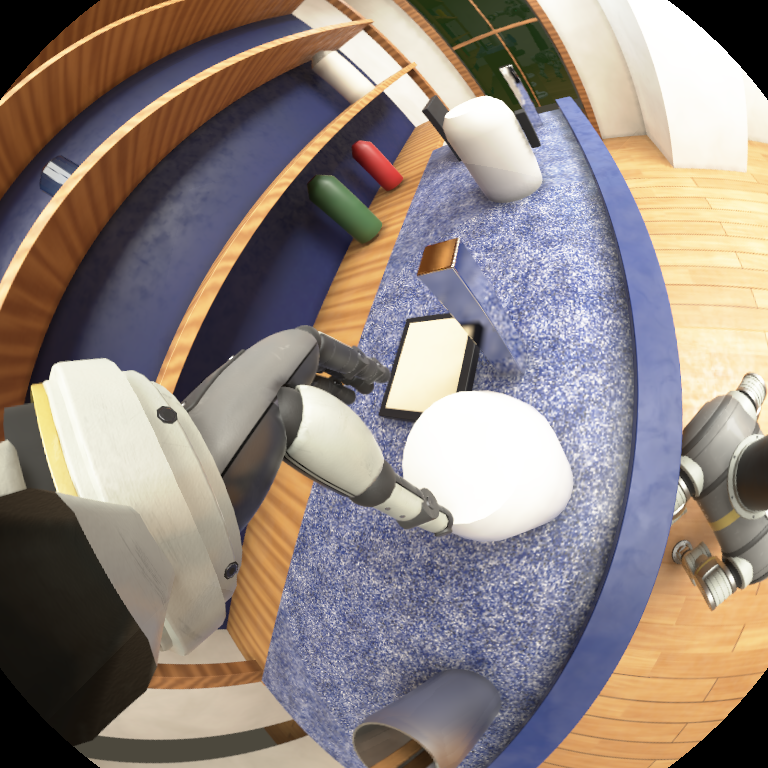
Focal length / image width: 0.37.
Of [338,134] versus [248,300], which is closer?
[248,300]

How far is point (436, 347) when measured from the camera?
18.75 inches

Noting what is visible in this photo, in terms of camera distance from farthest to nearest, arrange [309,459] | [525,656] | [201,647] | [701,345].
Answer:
1. [701,345]
2. [201,647]
3. [525,656]
4. [309,459]

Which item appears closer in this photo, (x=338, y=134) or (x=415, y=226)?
(x=415, y=226)

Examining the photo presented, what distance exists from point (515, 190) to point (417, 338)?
1.348 feet

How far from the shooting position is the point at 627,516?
0.648 feet

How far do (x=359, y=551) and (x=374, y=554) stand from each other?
0.034 m

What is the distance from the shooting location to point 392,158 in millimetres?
1148

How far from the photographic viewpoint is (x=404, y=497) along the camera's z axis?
0.098 metres

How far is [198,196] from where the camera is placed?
1.884 feet

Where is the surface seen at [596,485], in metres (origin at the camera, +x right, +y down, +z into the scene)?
(0.252, 0.120, 0.262)

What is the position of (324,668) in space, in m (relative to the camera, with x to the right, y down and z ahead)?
(-0.117, 0.560, 0.360)

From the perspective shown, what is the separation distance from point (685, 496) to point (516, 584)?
57.6cm

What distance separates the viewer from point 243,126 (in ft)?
2.006

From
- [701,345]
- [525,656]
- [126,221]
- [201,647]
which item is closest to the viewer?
[525,656]

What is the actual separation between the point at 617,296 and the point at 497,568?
41.7cm

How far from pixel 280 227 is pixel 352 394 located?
840mm

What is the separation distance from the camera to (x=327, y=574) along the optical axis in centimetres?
45.9

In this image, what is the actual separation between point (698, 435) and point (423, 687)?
2.504 ft

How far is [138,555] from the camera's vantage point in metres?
0.015

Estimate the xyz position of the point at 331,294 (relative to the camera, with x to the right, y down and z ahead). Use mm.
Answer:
(-174, -297, 913)

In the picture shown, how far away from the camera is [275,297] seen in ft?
2.621

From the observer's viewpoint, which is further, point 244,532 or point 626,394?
point 244,532
